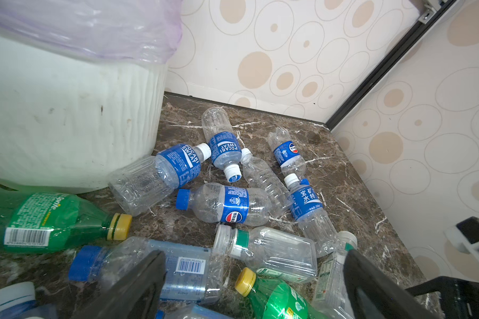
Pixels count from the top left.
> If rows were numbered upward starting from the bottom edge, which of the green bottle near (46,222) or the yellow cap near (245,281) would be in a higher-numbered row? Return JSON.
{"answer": "the green bottle"}
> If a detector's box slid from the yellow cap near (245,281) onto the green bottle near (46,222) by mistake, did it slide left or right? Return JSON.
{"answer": "left"}
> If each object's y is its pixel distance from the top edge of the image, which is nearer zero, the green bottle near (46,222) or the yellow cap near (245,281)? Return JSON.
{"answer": "the green bottle"}
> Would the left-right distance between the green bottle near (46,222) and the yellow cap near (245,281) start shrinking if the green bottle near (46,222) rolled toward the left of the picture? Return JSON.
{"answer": "no"}
